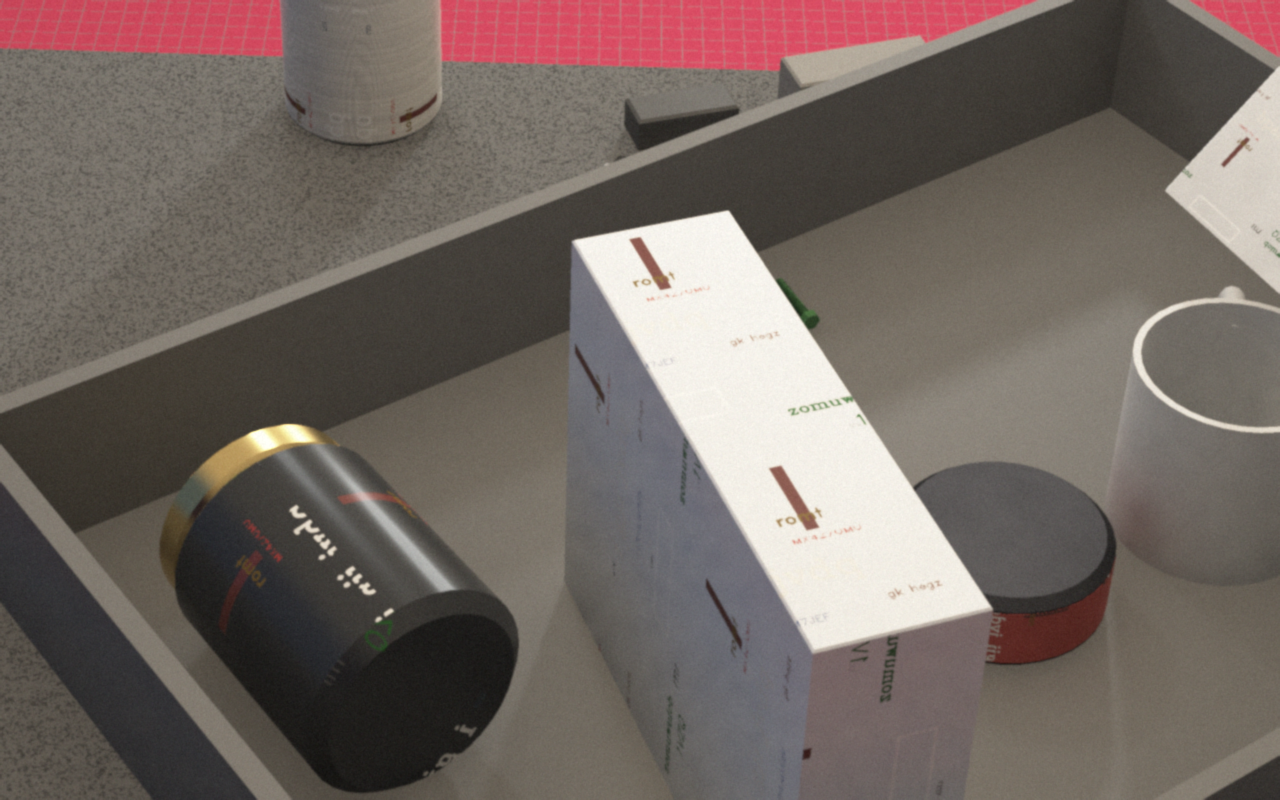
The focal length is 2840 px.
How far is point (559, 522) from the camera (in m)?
1.123
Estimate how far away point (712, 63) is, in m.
2.795
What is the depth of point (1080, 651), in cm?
107.7
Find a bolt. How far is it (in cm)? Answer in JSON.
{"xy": [799, 306], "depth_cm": 122.7}
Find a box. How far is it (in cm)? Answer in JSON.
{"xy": [754, 539], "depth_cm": 87.5}
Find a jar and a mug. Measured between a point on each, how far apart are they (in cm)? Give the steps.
Jar: at (338, 608), depth ≈ 96.3 cm
Mug: at (1193, 464), depth ≈ 107.5 cm
Difference in the image plane ≈ 31.5 cm
Depth difference = 107.5 − 96.3 = 11.2 cm
Total distance = √(difference in the image plane² + depth difference²) = √(31.5² + 11.2²) = 33.4 cm
